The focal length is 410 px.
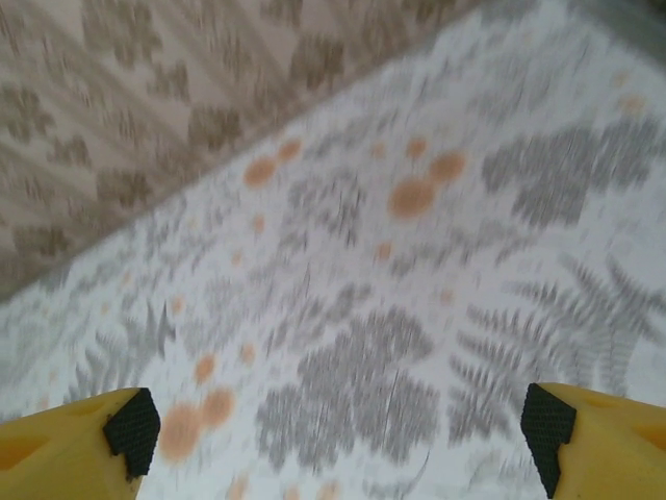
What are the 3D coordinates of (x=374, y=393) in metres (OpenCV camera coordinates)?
(0.027, 0.103, 0.293)

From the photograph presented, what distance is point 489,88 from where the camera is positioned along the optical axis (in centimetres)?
36.9

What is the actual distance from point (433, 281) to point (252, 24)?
0.308 m

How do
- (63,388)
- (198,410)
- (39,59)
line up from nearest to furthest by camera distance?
(198,410)
(39,59)
(63,388)

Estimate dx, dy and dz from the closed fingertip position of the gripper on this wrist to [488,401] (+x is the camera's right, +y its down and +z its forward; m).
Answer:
(0.097, 0.062, 0.167)

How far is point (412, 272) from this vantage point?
322 millimetres

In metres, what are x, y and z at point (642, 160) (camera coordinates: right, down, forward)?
(0.218, -0.063, 0.286)

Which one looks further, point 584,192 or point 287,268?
point 287,268

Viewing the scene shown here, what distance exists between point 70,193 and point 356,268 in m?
0.379

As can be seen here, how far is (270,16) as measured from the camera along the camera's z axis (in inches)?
15.76

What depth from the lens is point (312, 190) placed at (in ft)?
1.324

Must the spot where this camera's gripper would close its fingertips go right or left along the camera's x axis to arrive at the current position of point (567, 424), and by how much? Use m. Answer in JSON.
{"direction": "right", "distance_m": 0.044}

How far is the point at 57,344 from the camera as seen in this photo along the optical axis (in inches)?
18.16

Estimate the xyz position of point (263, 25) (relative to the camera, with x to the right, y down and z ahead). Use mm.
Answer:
(-73, -225, 406)

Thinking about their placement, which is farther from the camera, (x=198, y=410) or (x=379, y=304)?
(x=198, y=410)

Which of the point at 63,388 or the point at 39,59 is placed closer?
the point at 39,59

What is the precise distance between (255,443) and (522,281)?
0.233 meters

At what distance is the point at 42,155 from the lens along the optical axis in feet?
1.447

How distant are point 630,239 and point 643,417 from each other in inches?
9.59

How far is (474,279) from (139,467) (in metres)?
0.258

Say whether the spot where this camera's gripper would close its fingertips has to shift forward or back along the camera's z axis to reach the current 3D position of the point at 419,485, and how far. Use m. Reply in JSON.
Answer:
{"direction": "forward", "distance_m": 0.162}

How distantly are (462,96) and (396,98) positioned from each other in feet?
0.217

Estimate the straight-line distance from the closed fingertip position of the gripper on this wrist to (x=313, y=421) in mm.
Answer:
229

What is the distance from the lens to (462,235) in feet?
1.042

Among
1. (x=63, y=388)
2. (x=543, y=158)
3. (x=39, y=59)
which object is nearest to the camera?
(x=543, y=158)

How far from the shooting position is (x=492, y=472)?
24.3cm

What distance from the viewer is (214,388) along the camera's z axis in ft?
1.148
